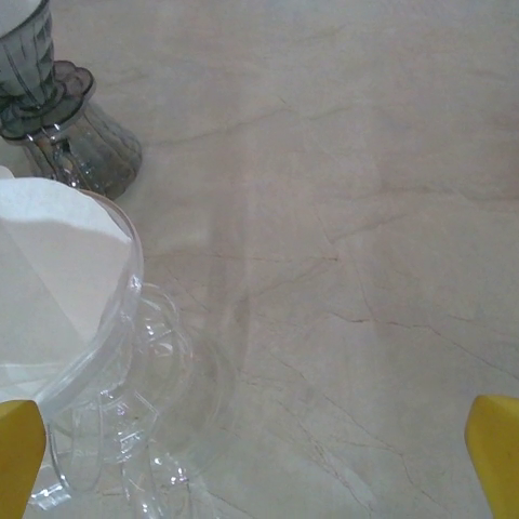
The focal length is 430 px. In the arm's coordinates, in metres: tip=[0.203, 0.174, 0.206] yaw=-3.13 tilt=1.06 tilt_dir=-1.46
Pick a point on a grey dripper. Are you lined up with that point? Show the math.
Grey dripper: pixel (14, 65)
Where the gripper would land, going straight down: (313, 498)
Offset right in the image: about -0.171 m
Offset up in the image: about 0.255 m
Image right, in the arm's axes = (cos(yaw), sin(yaw)) = (cos(-3.13), sin(-3.13)) = (-1.000, -0.012)
Image up, in the arm's axes = (-sin(yaw), cos(yaw)) = (0.012, -1.000)
Move = offset right * image right + offset up * image up = -0.171 * (-1.000, -0.012) + 0.255 * (0.012, -1.000) = (0.174, -0.253) m
Goal = tip + move = (0.203, 0.174) + (0.174, -0.253) = (0.377, -0.079) m
Distance to move = sqrt(0.174^2 + (-0.253)^2) = 0.307 m
Lined up (within 0.02 m)? 0.307 >= 0.02, so no
